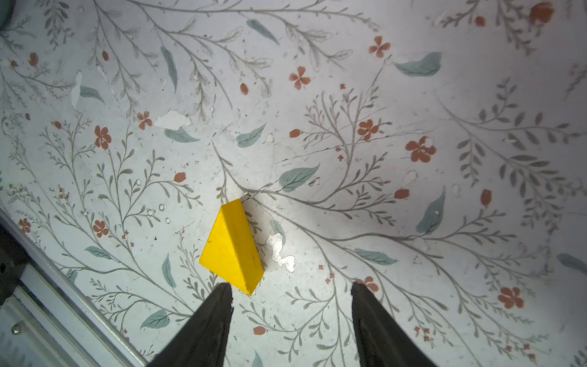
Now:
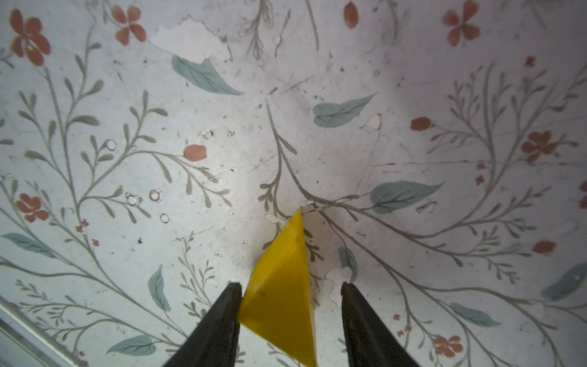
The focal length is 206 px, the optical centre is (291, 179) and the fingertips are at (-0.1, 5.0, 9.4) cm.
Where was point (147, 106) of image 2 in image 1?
[154, 157]
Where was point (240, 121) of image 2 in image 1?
[200, 154]
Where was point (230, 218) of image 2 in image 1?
[203, 213]
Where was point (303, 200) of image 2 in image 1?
[241, 193]
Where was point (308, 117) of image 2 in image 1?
[234, 144]
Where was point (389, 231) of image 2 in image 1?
[297, 203]
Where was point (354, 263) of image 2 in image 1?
[281, 229]
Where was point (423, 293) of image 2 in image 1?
[332, 244]
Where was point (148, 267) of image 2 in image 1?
[161, 256]
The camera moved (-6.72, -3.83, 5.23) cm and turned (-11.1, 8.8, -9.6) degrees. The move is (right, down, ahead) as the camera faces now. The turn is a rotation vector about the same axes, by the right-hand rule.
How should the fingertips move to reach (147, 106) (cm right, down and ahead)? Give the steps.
In image 1: (154, 157)
Lens distortion: small
Without the rotation = (154, 157) rotated by (11.1, -8.8, 9.6) degrees = (103, 79)
Shift in x = 103 - 147 = -44 px
Pixels from centre = 103 - 291 = -188 px
Depth = (focal length * move right - pixels from centre * move ahead) / shift = (206 * (-6.72) - (-188) * 5.23) / (-44) = (-1384.32 - (-983.24)) / (-44) = -401.08 / (-44) = 9.1 cm
Right of the camera: about -6.5 cm
Down from the camera: about -3.0 cm
Offset = (right, down, depth) - fingertips = (-6.5, -3.0, 9.1) - (-0.1, 5.0, 9.4) = (-6.4, -8.0, -0.3) cm
Is that point where the fingertips would close? no
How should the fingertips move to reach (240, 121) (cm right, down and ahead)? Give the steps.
In image 1: (200, 154)
Lens distortion: small
Without the rotation = (200, 154) rotated by (11.1, -8.8, 9.6) degrees = (163, 88)
Shift in x = 163 - 240 = -77 px
Pixels from centre = 163 - 291 = -128 px
Depth = (focal length * move right - pixels from centre * move ahead) / shift = (206 * (-6.72) - (-128) * 5.23) / (-77) = (-1384.32 - (-669.44)) / (-77) = -714.88 / (-77) = 9.3 cm
Right of the camera: about -2.3 cm
Down from the camera: about -2.4 cm
Offset = (right, down, depth) - fingertips = (-2.3, -2.4, 9.3) - (-0.1, 5.0, 9.4) = (-2.2, -7.4, -0.1) cm
Is that point where the fingertips would close? no
